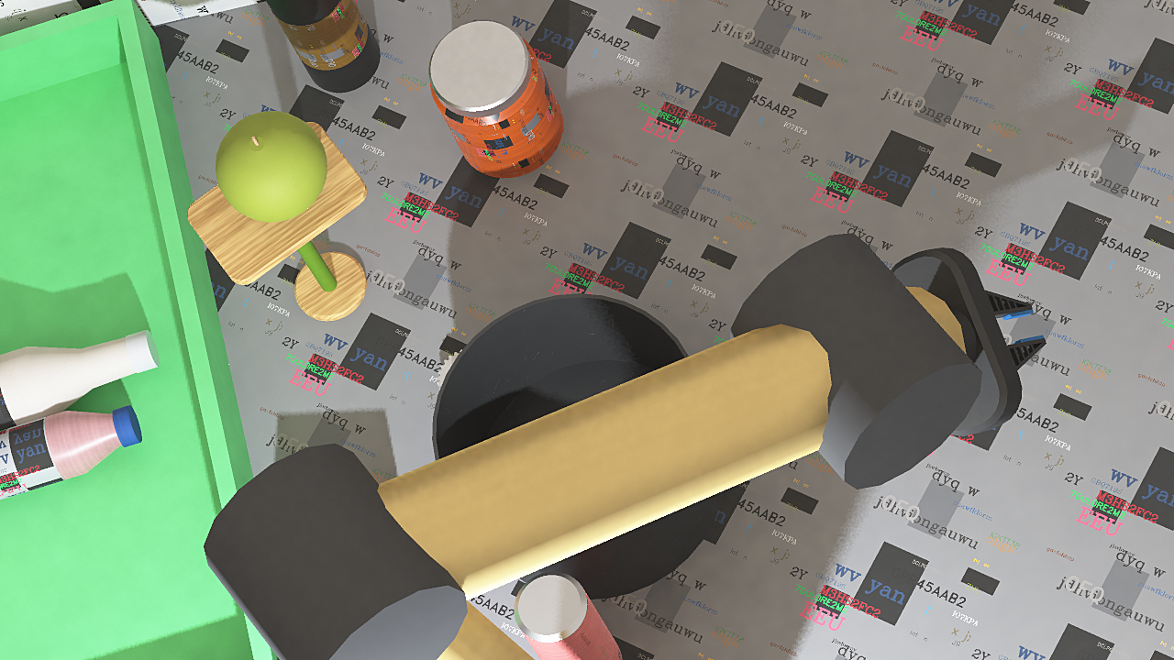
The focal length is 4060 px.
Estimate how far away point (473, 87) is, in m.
3.062
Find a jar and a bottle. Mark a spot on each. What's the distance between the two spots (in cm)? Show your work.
Jar: at (495, 99), depth ≈ 305.4 cm
Bottle: at (61, 447), depth ≈ 308.8 cm
Difference in the image plane ≈ 42.2 cm
Depth difference = 308.8 − 305.4 = 3.4 cm
Total distance = √(difference in the image plane² + depth difference²) = √(42.2² + 3.4²) = 42.3 cm
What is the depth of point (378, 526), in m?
2.281
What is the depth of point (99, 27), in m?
3.216
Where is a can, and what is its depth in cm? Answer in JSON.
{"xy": [562, 621], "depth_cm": 285.6}
